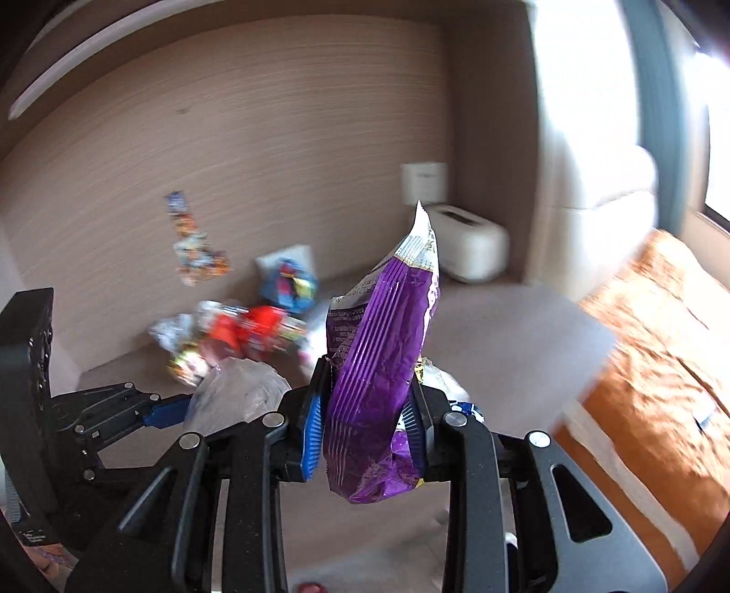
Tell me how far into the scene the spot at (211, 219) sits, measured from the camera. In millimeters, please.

387 millimeters

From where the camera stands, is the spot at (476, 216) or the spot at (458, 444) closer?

The spot at (458, 444)

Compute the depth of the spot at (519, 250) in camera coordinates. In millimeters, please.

440 millimeters

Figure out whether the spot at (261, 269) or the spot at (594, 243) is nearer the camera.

The spot at (261, 269)

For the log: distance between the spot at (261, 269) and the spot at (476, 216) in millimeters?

403 millimeters

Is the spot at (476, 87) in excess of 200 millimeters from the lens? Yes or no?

Yes

